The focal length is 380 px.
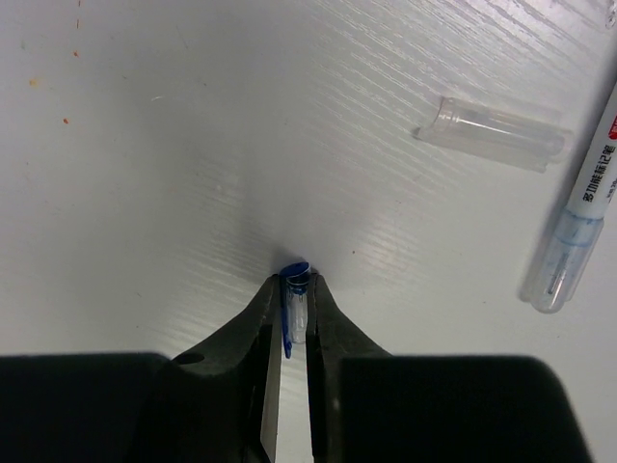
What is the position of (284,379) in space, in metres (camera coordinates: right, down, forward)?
(-0.012, 0.068, 0.179)

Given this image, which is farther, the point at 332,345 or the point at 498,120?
the point at 498,120

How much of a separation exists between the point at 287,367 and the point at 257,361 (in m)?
0.094

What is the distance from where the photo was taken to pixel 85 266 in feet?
0.482

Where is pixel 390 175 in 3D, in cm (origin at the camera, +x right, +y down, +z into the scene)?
(2.7, -2.0, 12.7)

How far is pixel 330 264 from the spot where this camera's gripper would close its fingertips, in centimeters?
1.5

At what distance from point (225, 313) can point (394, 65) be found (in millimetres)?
112

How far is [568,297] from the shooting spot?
147mm

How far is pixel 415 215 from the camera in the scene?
0.135 metres

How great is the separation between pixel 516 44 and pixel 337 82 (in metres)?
0.051

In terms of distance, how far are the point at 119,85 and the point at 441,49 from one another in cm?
9.5

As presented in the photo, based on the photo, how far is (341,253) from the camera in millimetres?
143

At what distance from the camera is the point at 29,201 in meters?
0.133

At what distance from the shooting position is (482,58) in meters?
0.109

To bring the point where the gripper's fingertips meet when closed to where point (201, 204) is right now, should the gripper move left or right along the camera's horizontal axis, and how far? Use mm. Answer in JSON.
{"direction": "left", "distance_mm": 33}

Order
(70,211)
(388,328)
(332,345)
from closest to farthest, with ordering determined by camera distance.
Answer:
(332,345)
(70,211)
(388,328)

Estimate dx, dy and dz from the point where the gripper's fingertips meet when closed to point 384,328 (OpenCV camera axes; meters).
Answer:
(0.037, 0.021, 0.013)

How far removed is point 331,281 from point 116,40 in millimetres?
106

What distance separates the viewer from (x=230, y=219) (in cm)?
13.6

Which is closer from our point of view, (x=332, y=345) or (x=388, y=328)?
(x=332, y=345)

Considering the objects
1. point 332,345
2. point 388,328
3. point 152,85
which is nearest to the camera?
point 332,345

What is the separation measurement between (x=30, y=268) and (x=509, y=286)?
0.619 feet

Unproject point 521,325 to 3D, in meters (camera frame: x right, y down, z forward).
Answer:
(0.090, 0.039, 0.161)

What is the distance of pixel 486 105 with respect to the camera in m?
0.116

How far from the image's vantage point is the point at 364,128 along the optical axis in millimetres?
120

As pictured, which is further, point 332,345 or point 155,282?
point 155,282

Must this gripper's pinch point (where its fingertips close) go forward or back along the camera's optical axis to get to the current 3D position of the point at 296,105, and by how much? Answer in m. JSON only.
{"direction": "back", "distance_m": 0.033}
